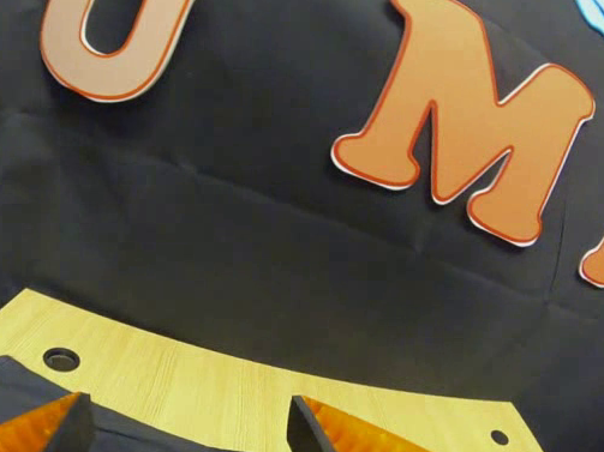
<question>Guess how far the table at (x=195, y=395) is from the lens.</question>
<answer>53.1 centimetres.</answer>
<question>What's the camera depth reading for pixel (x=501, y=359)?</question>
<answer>73.7 centimetres.</answer>
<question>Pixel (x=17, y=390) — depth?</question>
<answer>36.1 centimetres.</answer>
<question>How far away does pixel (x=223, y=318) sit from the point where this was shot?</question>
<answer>64.0 centimetres.</answer>
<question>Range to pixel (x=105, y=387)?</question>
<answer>46.0 centimetres.</answer>
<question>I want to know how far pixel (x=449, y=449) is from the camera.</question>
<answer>59.3 centimetres.</answer>
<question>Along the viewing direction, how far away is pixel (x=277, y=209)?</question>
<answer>55.5 centimetres.</answer>
